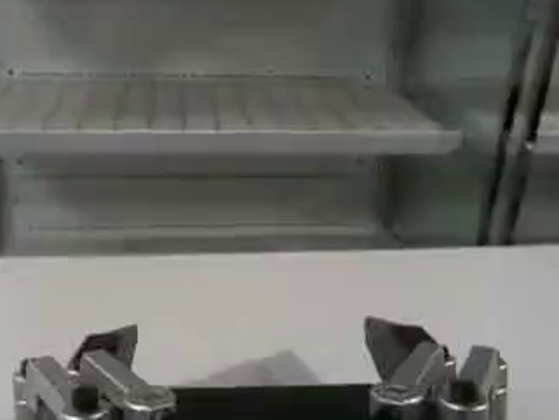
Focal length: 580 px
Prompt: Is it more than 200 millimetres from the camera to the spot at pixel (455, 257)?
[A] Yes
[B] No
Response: A

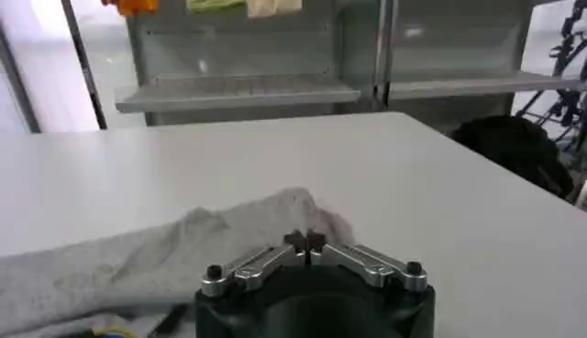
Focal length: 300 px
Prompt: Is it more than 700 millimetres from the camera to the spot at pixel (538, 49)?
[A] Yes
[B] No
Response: A

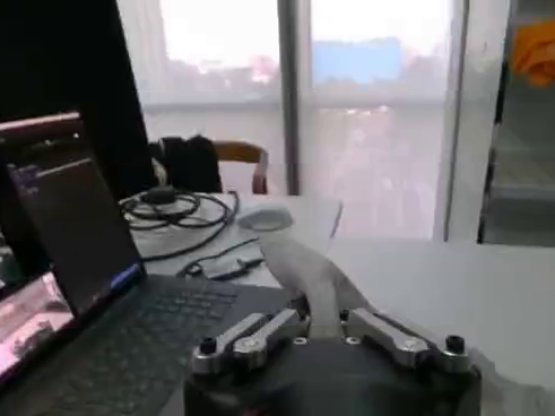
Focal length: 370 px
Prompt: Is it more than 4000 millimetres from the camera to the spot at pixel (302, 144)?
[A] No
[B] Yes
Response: A

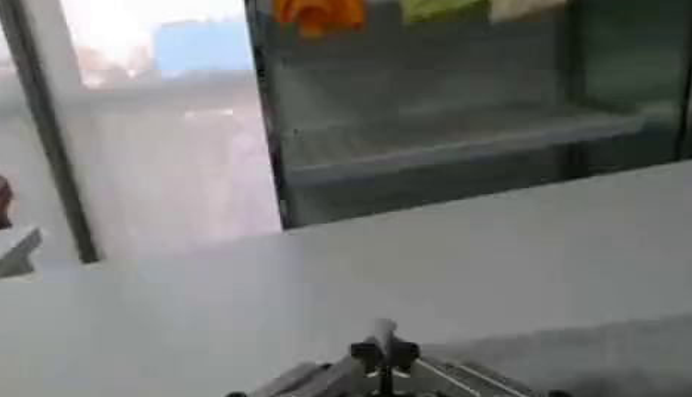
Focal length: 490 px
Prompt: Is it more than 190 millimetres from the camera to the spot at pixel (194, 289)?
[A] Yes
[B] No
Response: A

